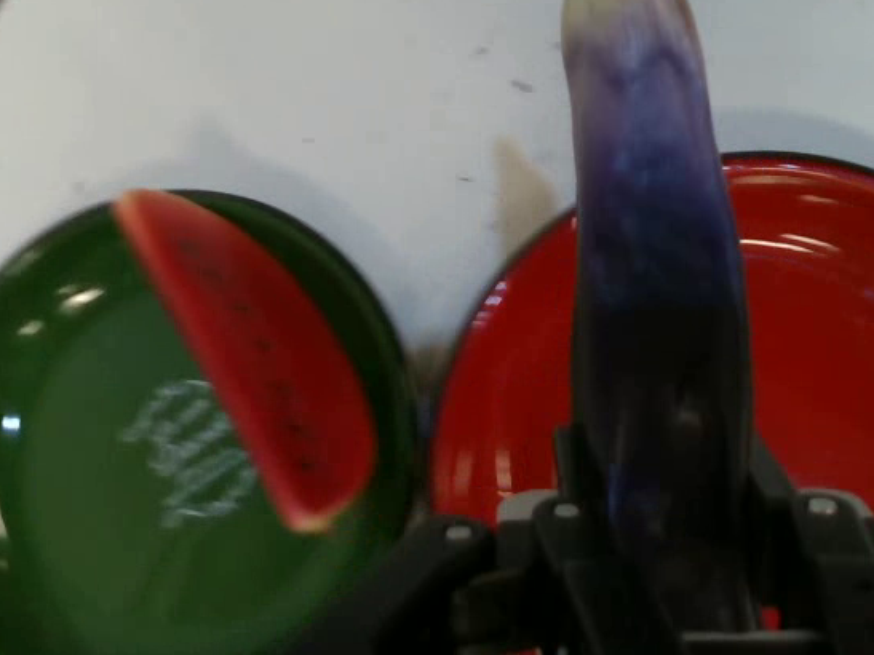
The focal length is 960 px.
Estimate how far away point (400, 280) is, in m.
0.431
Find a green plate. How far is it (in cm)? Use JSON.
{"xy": [82, 486], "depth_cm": 43.2}
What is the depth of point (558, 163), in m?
0.431
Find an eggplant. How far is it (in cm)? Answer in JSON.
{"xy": [654, 248], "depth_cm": 16.1}
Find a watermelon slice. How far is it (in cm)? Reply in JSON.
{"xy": [258, 349], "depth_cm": 36.9}
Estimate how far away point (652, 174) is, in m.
0.165
